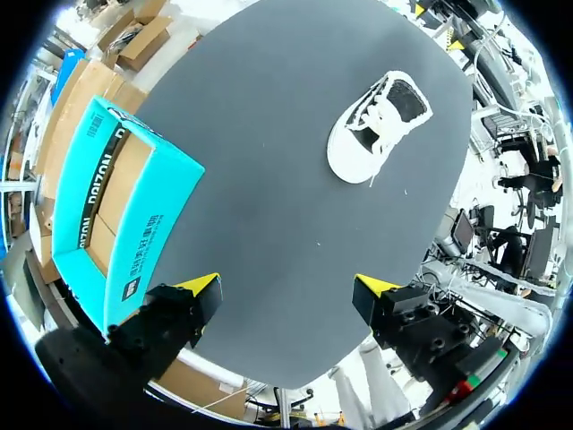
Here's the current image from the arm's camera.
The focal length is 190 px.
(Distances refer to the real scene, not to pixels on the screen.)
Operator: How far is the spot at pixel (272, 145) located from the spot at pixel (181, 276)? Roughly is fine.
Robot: 29 centimeters
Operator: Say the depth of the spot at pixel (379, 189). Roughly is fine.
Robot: 30 centimeters
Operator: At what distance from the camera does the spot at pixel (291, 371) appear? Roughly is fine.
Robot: 33 centimeters
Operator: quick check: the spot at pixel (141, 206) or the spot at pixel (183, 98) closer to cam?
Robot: The spot at pixel (141, 206)
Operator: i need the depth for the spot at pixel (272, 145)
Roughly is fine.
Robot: 29 centimeters
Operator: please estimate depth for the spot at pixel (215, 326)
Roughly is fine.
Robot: 31 centimeters
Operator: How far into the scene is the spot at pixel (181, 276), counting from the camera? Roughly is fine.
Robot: 30 centimeters
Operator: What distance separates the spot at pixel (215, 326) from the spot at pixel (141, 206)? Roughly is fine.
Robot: 28 centimeters
